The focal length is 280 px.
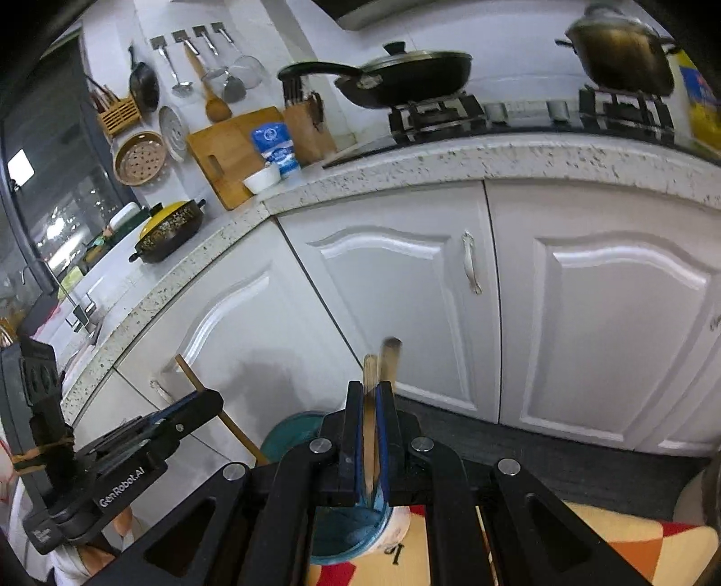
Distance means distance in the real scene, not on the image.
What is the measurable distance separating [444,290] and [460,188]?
0.194 meters

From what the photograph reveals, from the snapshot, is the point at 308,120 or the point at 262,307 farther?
the point at 308,120

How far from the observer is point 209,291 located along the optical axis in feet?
1.593

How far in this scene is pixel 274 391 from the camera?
0.646 meters

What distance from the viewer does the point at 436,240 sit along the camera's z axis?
0.400m

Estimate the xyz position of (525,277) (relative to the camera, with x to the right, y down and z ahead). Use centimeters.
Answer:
(23.7, -6.2, 35.4)

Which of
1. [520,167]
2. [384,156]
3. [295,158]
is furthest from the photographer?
[295,158]

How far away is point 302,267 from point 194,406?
54.8 cm

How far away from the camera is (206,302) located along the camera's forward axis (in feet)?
1.584

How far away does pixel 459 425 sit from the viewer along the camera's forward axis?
76.2cm

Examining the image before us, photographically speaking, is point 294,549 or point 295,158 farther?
point 295,158

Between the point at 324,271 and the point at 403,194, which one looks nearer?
the point at 403,194

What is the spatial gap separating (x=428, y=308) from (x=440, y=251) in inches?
5.56

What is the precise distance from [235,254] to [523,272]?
1.717 ft

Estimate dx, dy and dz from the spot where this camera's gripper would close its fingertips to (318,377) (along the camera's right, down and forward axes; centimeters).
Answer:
(-12.5, 12.6, 63.2)

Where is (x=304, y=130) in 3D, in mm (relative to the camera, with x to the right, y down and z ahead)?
(-181, -585, 700)

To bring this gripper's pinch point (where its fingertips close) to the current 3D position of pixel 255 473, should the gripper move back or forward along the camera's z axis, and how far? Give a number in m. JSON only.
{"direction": "back", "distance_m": 0.060}

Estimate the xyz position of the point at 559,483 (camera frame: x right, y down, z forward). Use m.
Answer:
(0.521, 0.433, 0.501)

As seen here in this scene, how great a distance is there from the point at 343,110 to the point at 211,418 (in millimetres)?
1072

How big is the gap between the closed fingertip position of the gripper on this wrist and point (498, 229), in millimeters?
313

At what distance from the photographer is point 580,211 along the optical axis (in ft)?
0.776

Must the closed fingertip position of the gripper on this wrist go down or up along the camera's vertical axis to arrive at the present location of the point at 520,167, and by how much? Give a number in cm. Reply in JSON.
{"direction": "up", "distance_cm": 20.1}

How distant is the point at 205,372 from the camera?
0.498 metres

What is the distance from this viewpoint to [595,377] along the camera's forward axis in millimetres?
381

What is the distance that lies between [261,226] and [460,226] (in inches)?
16.21

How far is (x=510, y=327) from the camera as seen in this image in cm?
43.6

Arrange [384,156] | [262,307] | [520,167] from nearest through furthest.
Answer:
[520,167] → [384,156] → [262,307]
